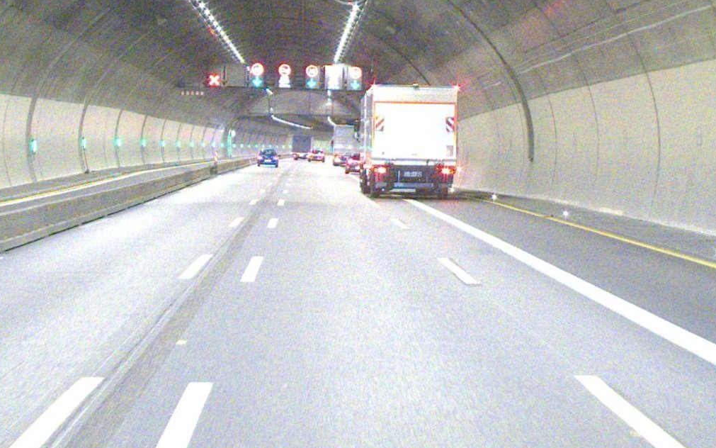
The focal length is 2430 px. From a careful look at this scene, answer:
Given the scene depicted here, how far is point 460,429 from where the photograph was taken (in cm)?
1310

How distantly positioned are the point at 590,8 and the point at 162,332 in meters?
36.4

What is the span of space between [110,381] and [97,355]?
195 centimetres

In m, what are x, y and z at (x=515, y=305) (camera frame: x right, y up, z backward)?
(1.52, -0.78, -23.45)

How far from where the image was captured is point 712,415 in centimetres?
1402

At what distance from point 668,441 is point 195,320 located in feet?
27.1

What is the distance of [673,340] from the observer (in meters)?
19.4

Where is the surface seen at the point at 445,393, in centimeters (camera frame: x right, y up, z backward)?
(55, -105, -1518)

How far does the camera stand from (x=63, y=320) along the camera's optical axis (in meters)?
20.5

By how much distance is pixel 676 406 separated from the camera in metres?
14.5

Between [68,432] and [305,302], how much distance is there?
10.7m

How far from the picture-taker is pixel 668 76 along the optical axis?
49.0 meters

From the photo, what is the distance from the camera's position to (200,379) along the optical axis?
15.6 metres

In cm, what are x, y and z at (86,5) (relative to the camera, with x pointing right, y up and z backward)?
(-855, 684, -7627)

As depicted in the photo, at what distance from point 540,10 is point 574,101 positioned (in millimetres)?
4900

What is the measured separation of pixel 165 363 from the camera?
1674cm

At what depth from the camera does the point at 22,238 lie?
1349 inches
